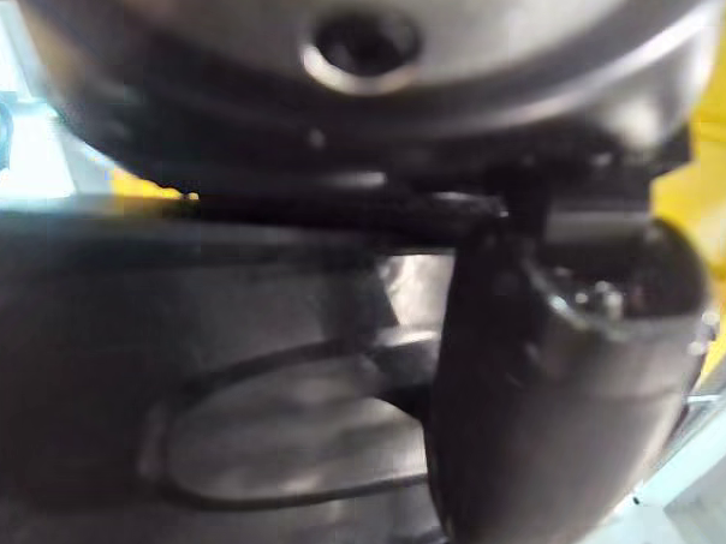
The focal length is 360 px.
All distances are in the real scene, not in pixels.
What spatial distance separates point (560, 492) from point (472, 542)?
2.1 cm

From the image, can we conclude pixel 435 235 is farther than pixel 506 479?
Yes

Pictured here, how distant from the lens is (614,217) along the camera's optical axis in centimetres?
4.9

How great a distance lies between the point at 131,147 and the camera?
2.32 inches

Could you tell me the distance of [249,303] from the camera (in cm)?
7.4

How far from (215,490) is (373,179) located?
0.261 ft

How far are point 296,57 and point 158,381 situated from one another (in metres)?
0.065

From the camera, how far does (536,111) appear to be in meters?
0.046

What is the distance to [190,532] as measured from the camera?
0.082 metres

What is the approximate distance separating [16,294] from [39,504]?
4.5 centimetres

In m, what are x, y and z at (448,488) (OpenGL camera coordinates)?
(0.016, -0.039, -0.062)

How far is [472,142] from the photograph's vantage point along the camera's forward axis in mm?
50

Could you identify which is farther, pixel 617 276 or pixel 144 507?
pixel 144 507

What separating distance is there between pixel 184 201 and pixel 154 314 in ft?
0.075

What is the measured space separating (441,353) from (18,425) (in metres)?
0.082

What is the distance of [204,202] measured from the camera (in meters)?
0.069

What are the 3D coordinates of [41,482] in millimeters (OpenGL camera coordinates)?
(-66, -43, -72)

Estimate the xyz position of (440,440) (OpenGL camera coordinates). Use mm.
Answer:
(14, -30, -63)

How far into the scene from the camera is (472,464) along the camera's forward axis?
0.056 m

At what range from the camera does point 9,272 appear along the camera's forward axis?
0.065 m

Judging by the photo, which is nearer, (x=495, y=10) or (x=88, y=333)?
(x=495, y=10)
